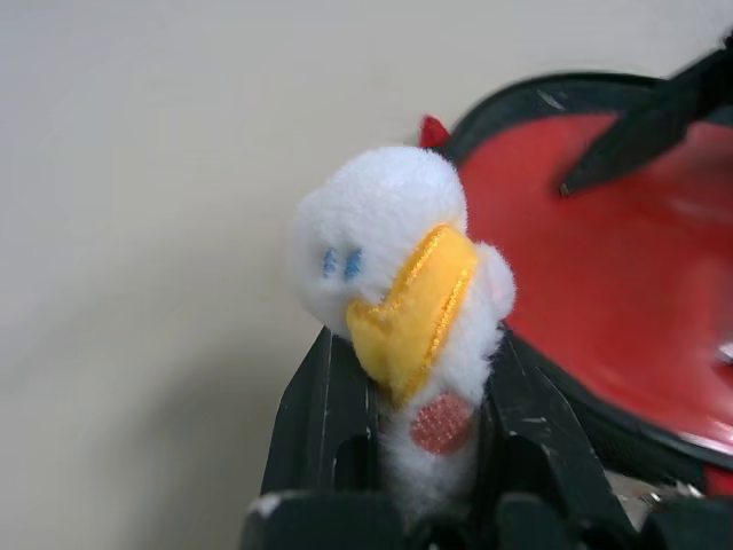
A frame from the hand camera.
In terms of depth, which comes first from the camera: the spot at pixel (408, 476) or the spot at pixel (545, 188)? The spot at pixel (408, 476).
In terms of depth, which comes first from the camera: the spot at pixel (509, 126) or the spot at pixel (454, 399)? The spot at pixel (454, 399).
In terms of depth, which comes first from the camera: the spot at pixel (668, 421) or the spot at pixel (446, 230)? The spot at pixel (446, 230).
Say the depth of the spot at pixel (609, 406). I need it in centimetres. 11.6 cm.
